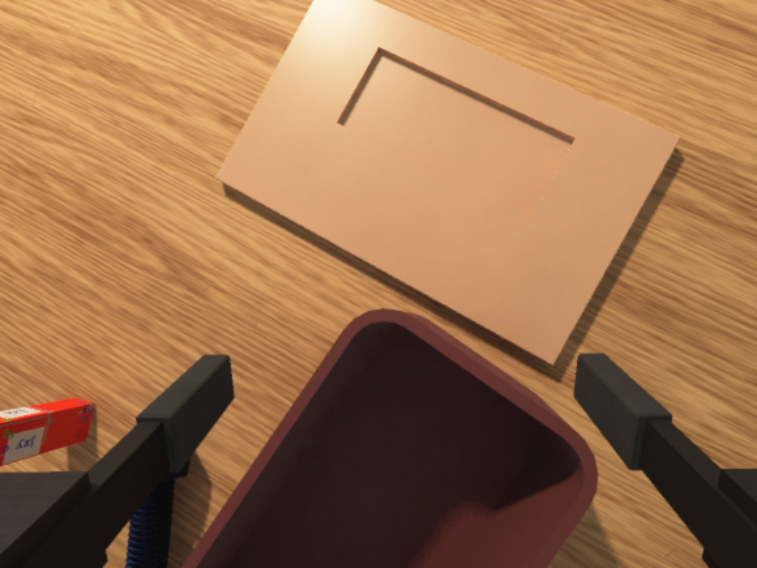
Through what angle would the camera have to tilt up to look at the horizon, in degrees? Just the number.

78

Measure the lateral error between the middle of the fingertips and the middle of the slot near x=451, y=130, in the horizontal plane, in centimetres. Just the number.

11.8

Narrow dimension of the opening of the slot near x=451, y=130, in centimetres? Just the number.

4.7

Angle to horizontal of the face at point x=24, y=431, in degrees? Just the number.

90

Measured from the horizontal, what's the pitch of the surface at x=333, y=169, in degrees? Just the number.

0

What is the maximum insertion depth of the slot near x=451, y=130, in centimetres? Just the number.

0.4

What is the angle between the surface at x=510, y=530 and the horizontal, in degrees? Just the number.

90

